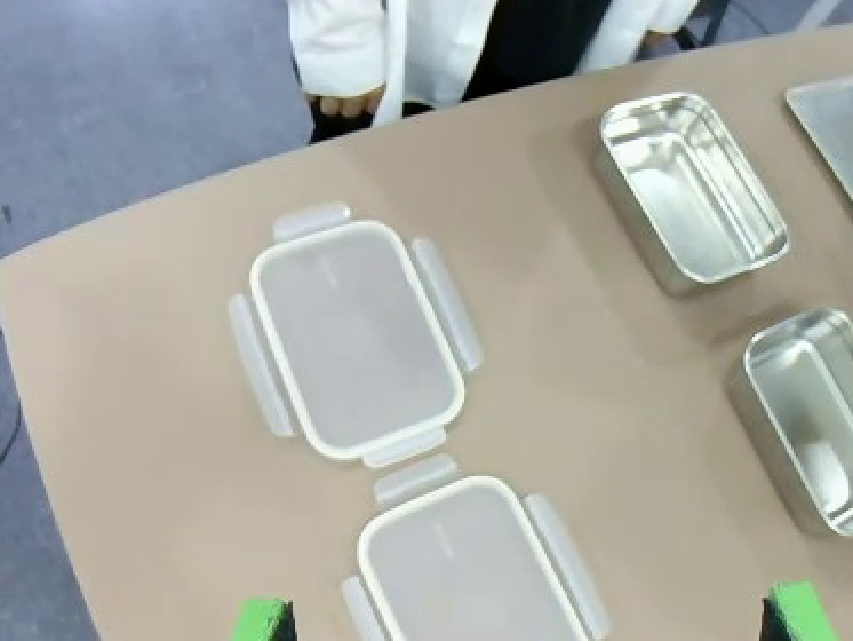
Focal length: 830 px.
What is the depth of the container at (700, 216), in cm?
76.7
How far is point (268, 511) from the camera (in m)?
0.582
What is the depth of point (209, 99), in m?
1.654
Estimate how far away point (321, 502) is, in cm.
59.4
